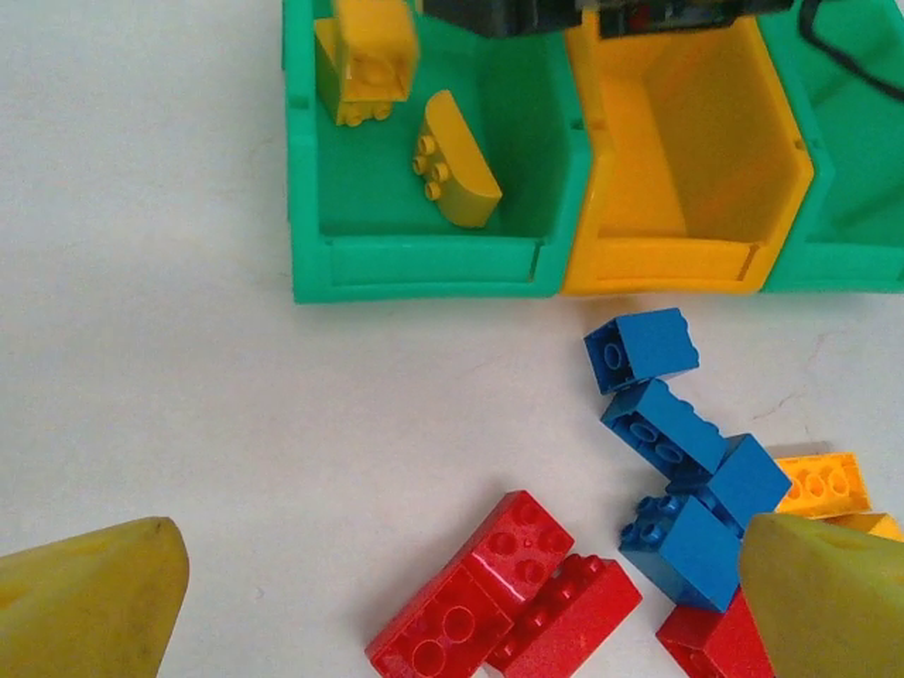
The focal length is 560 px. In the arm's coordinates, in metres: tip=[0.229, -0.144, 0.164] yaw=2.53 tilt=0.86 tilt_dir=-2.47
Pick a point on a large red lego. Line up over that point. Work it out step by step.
Large red lego: pixel (588, 599)
Spot straight below the gripper: (349, 549)
Offset right in the image ~ 0.089 m
Offset up in the image ~ -0.019 m
Image right, in the arm's axes = (cos(yaw), sin(yaw)) = (cos(2.53), sin(2.53)) = (-0.819, 0.574)
Image up, in the arm's axes = (-sin(yaw), cos(yaw)) = (-0.574, -0.819)
Move = offset right * image right + offset up * image up = 0.089 * (-0.819, 0.574) + (-0.019) * (-0.574, -0.819) = (-0.062, 0.067) m
New position = tip + move = (0.229, -0.144) + (-0.062, 0.067) = (0.167, -0.077) m
Distance to move = sqrt((-0.062)**2 + 0.067**2) = 0.091 m
Lined up already (within 0.02 m)? 0.091 >= 0.02, so no
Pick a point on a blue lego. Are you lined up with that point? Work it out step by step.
Blue lego: pixel (675, 543)
Spot straight below the gripper: (349, 549)
Offset right in the image ~ 0.132 m
Offset up in the image ~ 0.001 m
Image right, in the arm's axes = (cos(yaw), sin(yaw)) = (cos(2.53), sin(2.53)) = (-0.819, 0.574)
Image up, in the arm's axes = (-sin(yaw), cos(yaw)) = (-0.574, -0.819)
Move = offset right * image right + offset up * image up = 0.132 * (-0.819, 0.574) + 0.001 * (-0.574, -0.819) = (-0.109, 0.075) m
New position = tip + move = (0.229, -0.144) + (-0.109, 0.075) = (0.120, -0.069) m
Distance to move = sqrt((-0.109)**2 + 0.075**2) = 0.132 m
Lined up (within 0.02 m)? 0.132 >= 0.02, so no
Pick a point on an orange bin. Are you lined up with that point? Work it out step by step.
Orange bin: pixel (701, 175)
Spot straight below the gripper: (349, 549)
Offset right in the image ~ 0.187 m
Offset up in the image ~ 0.201 m
Image right, in the arm's axes = (cos(yaw), sin(yaw)) = (cos(2.53), sin(2.53)) = (-0.819, 0.574)
Image up, in the arm's axes = (-sin(yaw), cos(yaw)) = (-0.574, -0.819)
Move = offset right * image right + offset up * image up = 0.187 * (-0.819, 0.574) + 0.201 * (-0.574, -0.819) = (-0.269, -0.057) m
New position = tip + move = (0.229, -0.144) + (-0.269, -0.057) = (-0.040, -0.201) m
Distance to move = sqrt((-0.269)**2 + (-0.057)**2) = 0.275 m
Lined up (within 0.02 m)? 0.275 >= 0.02, so no
